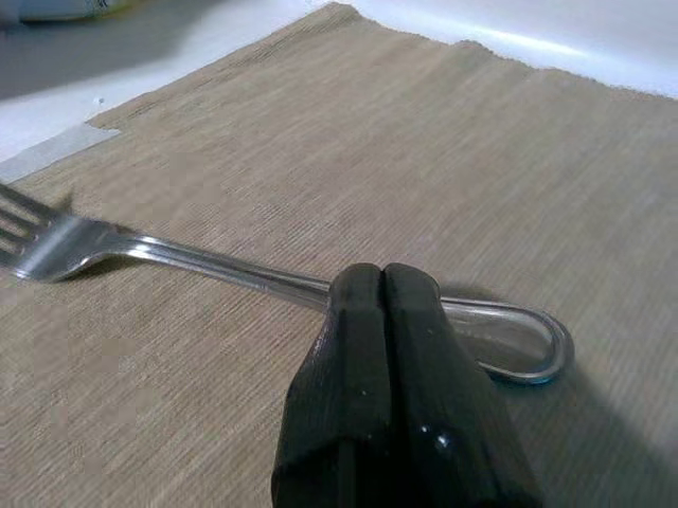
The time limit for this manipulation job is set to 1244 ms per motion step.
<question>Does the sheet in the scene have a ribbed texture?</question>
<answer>Yes, the sheet has a ribbed texture.</answer>
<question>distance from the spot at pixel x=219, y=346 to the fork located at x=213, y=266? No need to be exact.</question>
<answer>approx. 0.03 metres</answer>
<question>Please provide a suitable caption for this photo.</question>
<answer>A robotic gripper is positioned over the handle of a piece of metal cutlery lying on a brown surface.</answer>
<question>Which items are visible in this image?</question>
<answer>The image shows a metal fork, a dark gripper, a brown ribbed sheet, a piece of tape, a white surface and part of an unidentified object at the top left.</answer>
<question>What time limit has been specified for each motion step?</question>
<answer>The specified time limit is 1244 ms per motion step.</answer>
